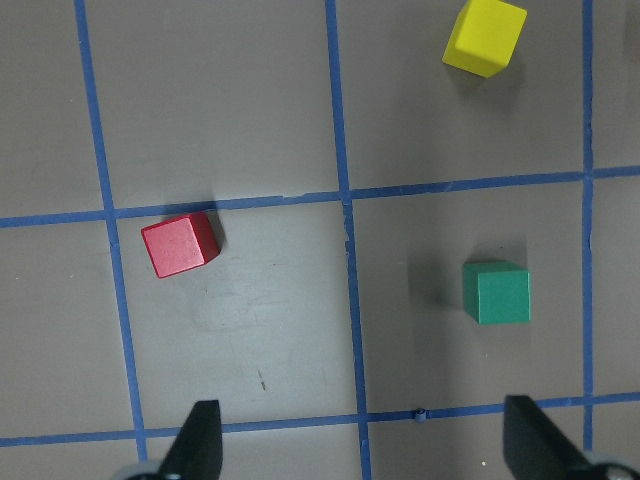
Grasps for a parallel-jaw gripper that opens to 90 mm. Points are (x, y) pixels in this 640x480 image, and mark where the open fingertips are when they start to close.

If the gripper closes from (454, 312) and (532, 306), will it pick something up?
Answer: Yes

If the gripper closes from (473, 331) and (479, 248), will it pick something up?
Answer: Yes

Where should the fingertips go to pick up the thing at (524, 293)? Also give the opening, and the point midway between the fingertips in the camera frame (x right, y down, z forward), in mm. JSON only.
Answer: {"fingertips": [[453, 292], [532, 284]], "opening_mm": 80, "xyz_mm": [167, 50, 473]}

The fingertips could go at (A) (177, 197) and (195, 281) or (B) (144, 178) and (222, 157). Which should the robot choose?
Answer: A

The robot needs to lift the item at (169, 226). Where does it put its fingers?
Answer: [[167, 205], [197, 276]]

